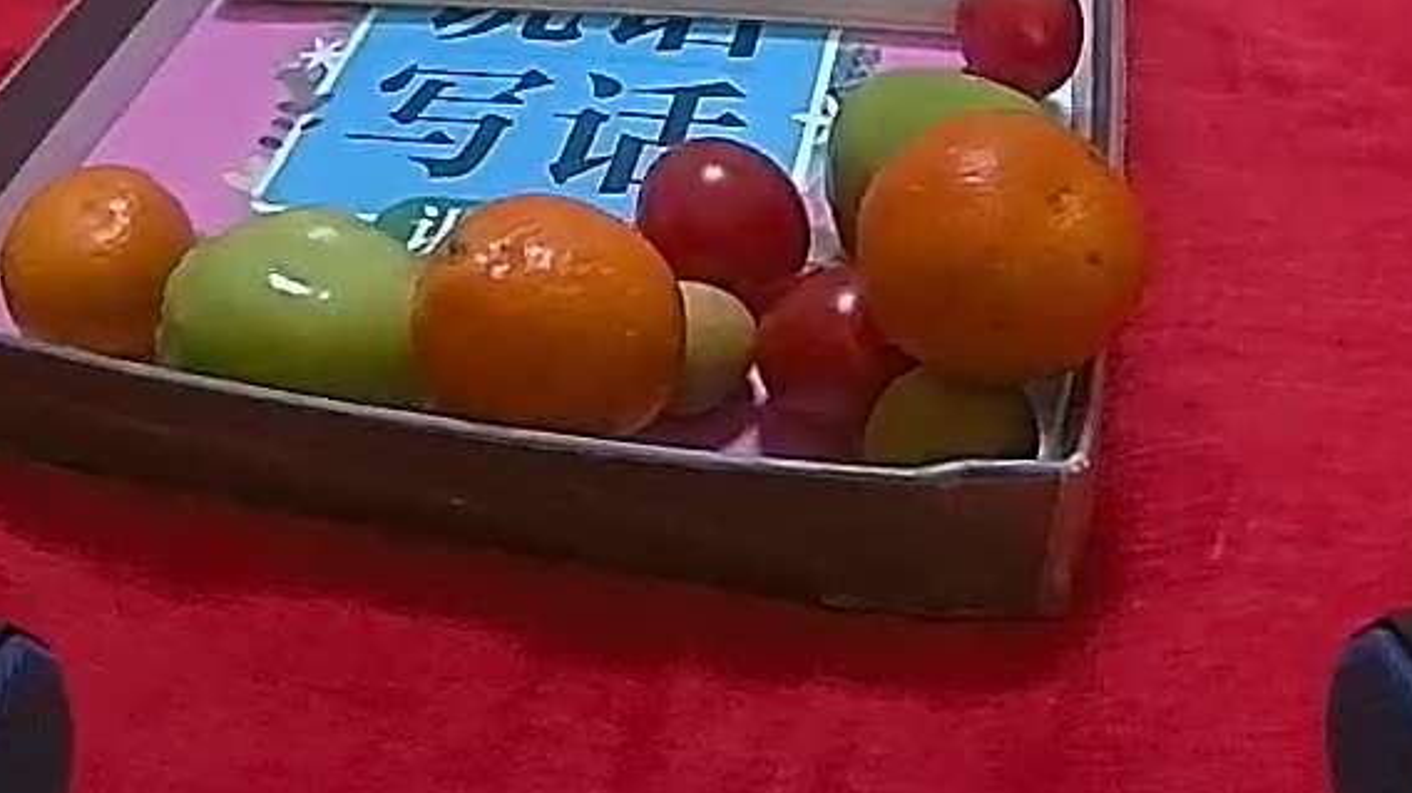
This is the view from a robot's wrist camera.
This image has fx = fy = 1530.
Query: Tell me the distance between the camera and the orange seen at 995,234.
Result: It's about 8.2 in away.
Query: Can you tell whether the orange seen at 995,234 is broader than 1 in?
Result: yes
